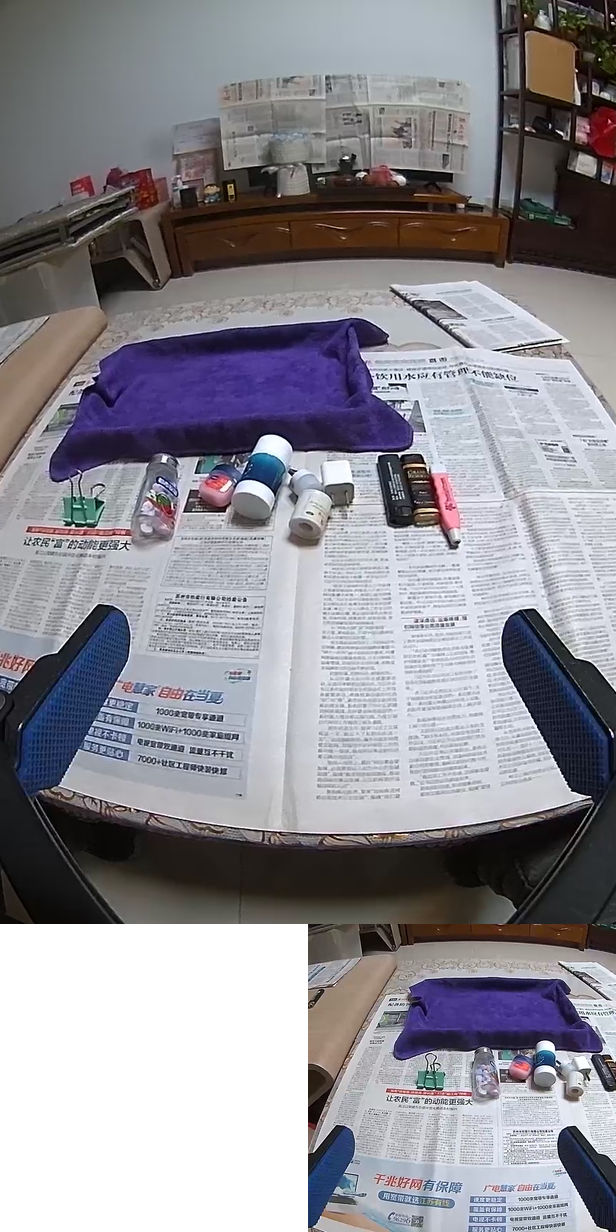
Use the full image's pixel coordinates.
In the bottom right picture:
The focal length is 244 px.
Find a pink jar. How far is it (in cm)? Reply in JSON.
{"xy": [520, 1067], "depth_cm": 37.2}
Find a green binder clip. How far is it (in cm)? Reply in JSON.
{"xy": [431, 1075], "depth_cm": 38.7}
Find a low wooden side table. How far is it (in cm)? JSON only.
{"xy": [330, 1021], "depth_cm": 44.6}
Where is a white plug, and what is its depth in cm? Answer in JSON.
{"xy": [580, 1065], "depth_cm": 36.0}
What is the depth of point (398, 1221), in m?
0.230
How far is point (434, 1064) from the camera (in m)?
0.408
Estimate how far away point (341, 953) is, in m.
1.367
